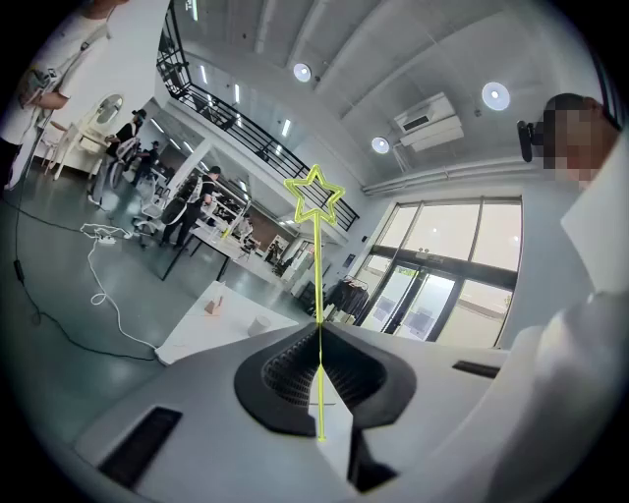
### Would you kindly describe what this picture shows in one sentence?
A wide-angle view of a bright indoor space with people, tables and large windows, with a yellow-green star-shaped outline on a thin stem upright in front of the camera.

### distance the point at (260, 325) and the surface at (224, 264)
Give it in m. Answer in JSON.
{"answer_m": 1.38}

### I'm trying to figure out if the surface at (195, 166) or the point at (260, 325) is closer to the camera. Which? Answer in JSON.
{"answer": "point at (260, 325)"}

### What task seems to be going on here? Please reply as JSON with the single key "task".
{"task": "holding up a yellow-green star-shaped item on a thin stem with the gripper"}

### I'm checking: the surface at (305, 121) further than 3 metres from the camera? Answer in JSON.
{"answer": true}

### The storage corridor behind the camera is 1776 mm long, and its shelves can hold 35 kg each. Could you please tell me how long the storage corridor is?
1776 mm long

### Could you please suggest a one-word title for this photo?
Star

